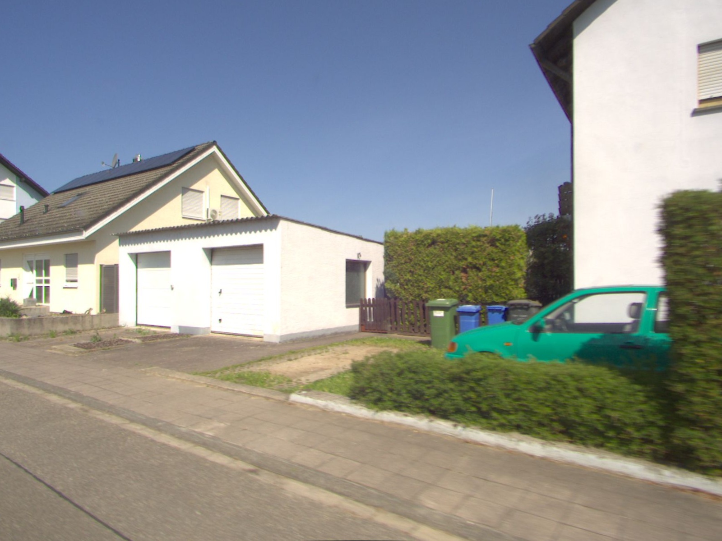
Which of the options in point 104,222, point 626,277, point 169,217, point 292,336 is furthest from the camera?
point 169,217

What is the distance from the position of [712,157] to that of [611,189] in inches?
64.3

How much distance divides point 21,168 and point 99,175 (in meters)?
18.2

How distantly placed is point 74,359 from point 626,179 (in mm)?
11403

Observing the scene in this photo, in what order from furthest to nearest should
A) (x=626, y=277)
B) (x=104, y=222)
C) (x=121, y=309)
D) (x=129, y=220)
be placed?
(x=129, y=220) → (x=104, y=222) → (x=121, y=309) → (x=626, y=277)

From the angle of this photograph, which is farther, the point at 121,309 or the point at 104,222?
the point at 104,222

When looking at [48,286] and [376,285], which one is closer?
[376,285]

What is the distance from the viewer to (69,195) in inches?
900

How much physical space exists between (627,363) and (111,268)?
1644cm

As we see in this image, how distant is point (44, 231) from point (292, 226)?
12.8 meters

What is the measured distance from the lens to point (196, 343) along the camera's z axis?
410 inches

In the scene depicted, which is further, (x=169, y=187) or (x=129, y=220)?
(x=169, y=187)

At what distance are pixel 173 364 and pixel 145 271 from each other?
7151mm

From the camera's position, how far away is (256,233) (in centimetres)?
1075

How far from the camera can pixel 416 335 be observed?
12.0 m

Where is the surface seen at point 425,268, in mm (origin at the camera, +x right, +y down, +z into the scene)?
(1693, -57, 11755)

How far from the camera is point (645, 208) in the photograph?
8675mm

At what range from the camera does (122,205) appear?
1651cm

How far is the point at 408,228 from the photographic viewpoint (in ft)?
40.9

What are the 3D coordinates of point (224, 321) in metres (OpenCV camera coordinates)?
(-3.65, 1.31, 11.80)

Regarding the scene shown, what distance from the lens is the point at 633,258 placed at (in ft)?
28.8

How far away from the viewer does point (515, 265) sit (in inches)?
414

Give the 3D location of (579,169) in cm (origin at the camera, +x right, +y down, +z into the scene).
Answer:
(455, -202, 933)
